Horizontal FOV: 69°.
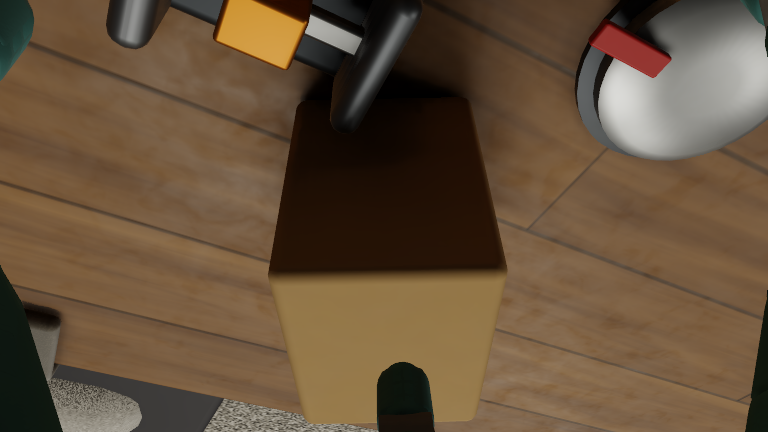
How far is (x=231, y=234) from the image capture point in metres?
0.492

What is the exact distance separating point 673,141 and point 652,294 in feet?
0.743

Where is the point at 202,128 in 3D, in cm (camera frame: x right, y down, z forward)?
(-13.4, -6.4, 41.1)

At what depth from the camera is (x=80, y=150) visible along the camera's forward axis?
0.424 m

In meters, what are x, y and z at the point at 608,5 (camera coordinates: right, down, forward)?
(0.141, -0.132, 0.350)

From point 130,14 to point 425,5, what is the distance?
0.172 m

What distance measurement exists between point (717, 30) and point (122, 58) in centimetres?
37.4

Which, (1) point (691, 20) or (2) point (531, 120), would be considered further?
(2) point (531, 120)

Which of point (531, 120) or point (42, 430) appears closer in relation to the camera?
point (42, 430)

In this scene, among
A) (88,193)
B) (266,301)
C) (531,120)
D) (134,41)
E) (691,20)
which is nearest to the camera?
(134,41)

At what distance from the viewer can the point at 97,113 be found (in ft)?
1.315

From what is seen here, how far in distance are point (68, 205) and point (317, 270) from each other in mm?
295

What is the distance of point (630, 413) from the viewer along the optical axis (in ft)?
2.448

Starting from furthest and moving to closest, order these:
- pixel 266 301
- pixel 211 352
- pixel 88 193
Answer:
pixel 211 352, pixel 266 301, pixel 88 193

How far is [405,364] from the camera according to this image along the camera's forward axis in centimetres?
22.7

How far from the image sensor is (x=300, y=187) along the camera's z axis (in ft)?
1.064

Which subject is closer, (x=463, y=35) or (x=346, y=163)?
(x=346, y=163)

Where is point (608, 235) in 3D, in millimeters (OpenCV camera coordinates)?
(201, 17, 499)

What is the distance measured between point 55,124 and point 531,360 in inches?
20.88

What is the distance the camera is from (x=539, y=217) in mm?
482

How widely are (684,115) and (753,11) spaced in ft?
0.924

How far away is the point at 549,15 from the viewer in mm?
354

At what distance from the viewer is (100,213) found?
0.471m
